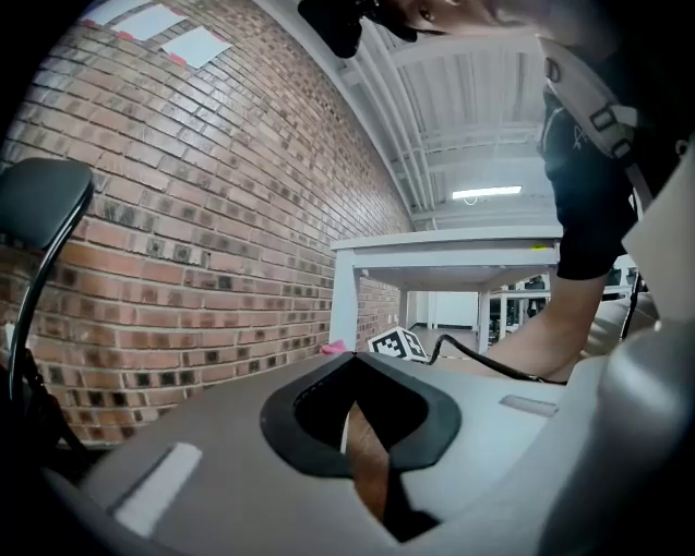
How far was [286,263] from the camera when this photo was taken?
691 mm

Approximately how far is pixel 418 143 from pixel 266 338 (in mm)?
2507

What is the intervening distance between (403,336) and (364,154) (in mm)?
1740

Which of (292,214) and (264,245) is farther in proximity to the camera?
(292,214)

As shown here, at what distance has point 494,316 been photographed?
8.176ft

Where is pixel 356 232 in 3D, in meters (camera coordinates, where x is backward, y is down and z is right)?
(-1.221, -0.345, 0.066)

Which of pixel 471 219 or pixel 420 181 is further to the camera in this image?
pixel 471 219

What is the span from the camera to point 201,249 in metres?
0.403

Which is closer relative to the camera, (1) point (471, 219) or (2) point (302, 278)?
(2) point (302, 278)

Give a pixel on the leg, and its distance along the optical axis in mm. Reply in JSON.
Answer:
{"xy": [345, 299], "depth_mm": 411}

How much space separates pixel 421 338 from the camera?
8.270 ft

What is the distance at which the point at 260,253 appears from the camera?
58.4 centimetres

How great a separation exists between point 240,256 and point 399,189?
2.716 meters

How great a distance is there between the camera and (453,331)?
289.7 cm

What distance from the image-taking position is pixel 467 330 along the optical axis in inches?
115.86

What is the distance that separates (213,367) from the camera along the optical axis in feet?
1.362

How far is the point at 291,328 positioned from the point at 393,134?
225.3cm

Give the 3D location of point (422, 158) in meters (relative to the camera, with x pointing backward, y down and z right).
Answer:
(-1.856, -1.663, 1.045)
